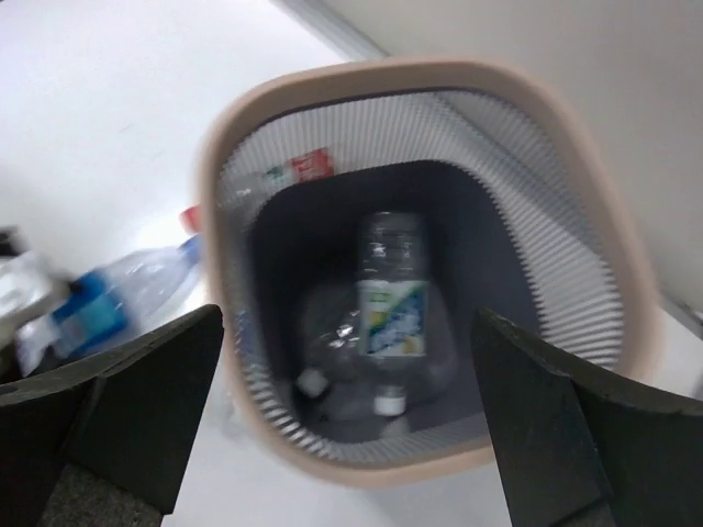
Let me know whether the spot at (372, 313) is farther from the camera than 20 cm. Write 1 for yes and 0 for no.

1

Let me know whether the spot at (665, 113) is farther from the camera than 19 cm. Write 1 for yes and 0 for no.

1

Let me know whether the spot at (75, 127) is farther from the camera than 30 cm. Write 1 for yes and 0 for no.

1

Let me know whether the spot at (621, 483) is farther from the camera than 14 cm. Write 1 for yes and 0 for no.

0

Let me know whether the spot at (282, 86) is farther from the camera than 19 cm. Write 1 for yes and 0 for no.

1

